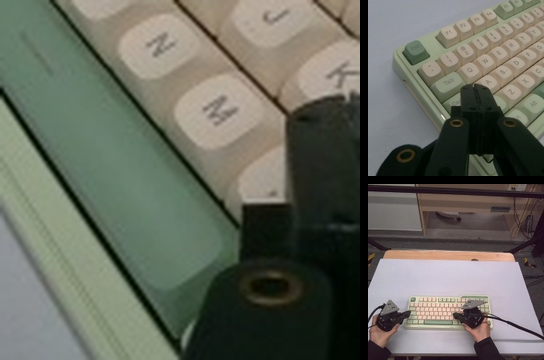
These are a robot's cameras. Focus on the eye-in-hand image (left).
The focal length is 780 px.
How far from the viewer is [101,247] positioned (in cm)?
13.2

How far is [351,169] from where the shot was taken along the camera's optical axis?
8.6cm

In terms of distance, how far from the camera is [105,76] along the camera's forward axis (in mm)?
145

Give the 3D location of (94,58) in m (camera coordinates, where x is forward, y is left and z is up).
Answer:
(0.148, 0.016, 0.023)

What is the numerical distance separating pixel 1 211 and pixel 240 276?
86 millimetres

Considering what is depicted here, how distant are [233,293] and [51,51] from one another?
8.7 cm

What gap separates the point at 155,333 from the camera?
121 mm

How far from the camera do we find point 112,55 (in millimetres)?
144

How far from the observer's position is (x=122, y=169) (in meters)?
0.131

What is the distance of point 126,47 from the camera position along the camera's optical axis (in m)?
0.141

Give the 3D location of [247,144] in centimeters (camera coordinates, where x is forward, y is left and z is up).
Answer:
(12.5, -1.1, 0.6)

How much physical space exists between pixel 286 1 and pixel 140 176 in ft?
0.133

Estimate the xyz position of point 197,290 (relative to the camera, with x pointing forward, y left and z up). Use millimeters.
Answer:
(118, -3, -16)

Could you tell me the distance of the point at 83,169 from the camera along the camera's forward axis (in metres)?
0.134

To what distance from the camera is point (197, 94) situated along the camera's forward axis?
0.432 feet
